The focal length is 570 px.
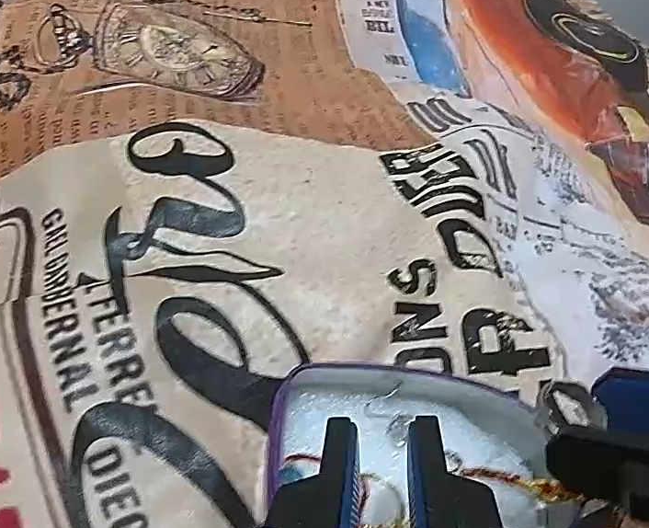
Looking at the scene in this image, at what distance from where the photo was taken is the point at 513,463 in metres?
0.167

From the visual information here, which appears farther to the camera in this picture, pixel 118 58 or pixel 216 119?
pixel 118 58

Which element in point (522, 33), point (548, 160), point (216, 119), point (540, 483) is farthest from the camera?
point (522, 33)

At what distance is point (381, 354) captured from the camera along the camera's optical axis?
0.676 feet

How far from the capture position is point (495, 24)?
0.525 metres

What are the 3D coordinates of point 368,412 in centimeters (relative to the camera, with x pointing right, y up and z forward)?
(1.3, -4.7, 17.3)

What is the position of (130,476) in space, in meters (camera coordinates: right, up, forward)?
(-0.063, -0.065, 0.162)

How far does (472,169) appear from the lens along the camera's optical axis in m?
0.285

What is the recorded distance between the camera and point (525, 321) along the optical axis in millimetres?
236

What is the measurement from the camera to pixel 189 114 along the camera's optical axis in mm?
312

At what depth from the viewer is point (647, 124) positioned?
46.6 centimetres

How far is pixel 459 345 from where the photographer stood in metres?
0.213

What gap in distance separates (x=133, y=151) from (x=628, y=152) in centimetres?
42.0

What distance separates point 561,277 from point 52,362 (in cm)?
22.5

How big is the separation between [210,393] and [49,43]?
29.3 cm

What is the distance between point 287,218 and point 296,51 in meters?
0.264

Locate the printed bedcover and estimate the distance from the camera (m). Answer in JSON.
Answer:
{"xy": [203, 253], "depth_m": 0.236}

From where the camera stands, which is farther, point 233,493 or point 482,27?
point 482,27

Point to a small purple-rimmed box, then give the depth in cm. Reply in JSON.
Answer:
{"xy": [387, 370], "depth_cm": 17.3}
